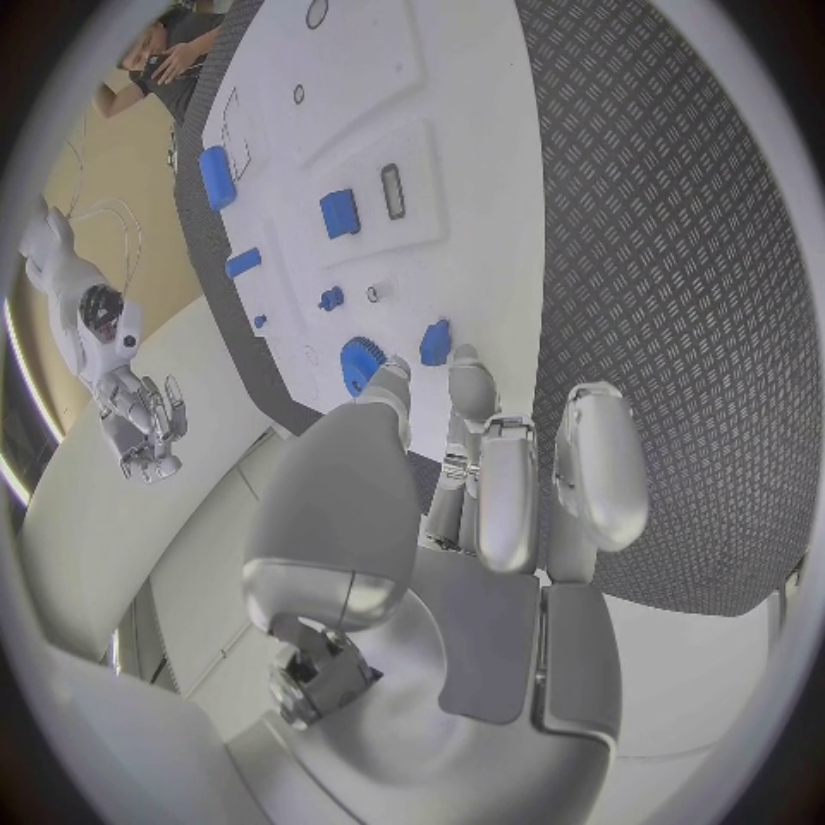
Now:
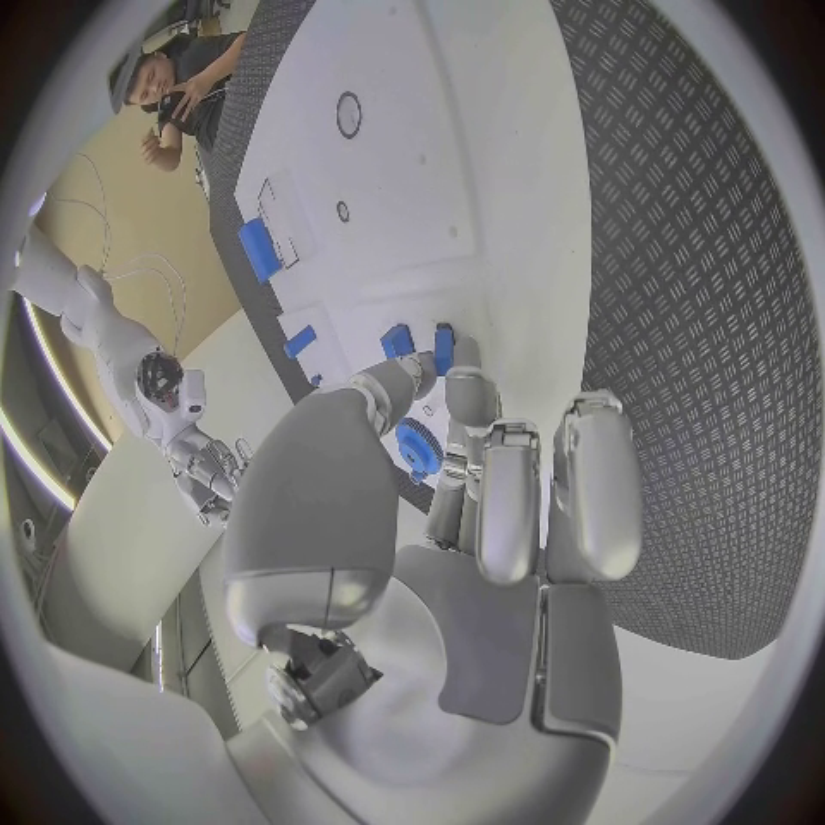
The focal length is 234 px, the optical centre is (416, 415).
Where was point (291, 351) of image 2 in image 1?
[232, 268]
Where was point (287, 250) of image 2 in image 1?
[242, 156]
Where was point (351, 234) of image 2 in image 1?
[305, 117]
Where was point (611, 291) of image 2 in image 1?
[562, 103]
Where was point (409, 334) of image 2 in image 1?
[353, 199]
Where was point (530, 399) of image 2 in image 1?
[489, 240]
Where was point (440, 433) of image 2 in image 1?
[388, 343]
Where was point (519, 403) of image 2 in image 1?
[477, 250]
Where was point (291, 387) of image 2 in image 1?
[240, 359]
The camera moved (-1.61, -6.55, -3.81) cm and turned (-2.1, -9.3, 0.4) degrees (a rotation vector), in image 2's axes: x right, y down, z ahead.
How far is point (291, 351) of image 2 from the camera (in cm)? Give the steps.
In image 1: (232, 268)
Lens distortion: too large to triangulate
Depth by eye ~ 23.1 cm
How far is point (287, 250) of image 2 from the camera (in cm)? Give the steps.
In image 1: (242, 156)
Lens distortion: too large to triangulate
Depth by eye ~ 17.4 cm
